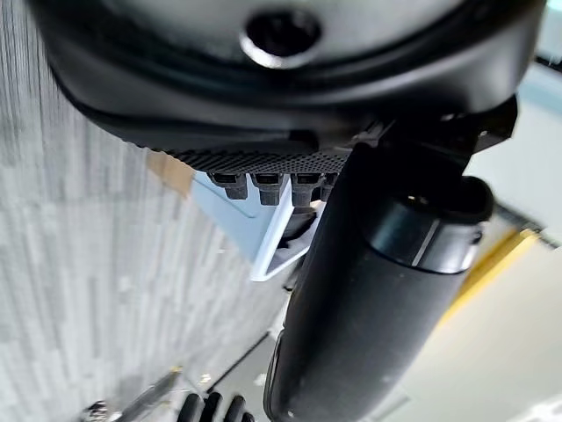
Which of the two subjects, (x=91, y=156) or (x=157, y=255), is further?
(x=157, y=255)

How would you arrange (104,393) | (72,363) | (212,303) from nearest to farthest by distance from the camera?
(72,363) → (104,393) → (212,303)

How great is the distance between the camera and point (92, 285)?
34.60 inches

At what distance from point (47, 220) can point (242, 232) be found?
0.49 meters

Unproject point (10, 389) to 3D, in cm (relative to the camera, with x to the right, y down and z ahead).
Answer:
(-93.2, 54.7, 84.3)

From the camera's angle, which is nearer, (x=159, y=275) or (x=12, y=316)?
(x=12, y=316)

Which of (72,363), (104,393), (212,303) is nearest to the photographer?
(72,363)

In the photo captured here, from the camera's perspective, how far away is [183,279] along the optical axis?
1.27 meters

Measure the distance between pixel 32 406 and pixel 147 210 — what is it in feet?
2.90

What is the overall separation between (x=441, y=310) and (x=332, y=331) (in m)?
0.03

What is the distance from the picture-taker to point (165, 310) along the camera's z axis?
4.316ft

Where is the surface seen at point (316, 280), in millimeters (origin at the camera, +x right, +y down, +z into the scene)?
(6, 14, 65)

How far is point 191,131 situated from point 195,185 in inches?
26.76

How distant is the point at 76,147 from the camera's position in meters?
0.60

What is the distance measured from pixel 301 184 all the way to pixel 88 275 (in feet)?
3.21

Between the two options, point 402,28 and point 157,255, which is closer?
point 402,28

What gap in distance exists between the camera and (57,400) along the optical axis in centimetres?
105.5

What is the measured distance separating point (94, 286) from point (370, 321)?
108.9 centimetres

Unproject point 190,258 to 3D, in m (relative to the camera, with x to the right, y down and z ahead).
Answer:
(-0.475, 0.162, 1.226)

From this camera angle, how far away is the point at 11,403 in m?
0.88

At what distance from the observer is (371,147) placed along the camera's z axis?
56 millimetres

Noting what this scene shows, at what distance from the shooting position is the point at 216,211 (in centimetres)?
66.1

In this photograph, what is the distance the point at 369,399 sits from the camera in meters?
0.07
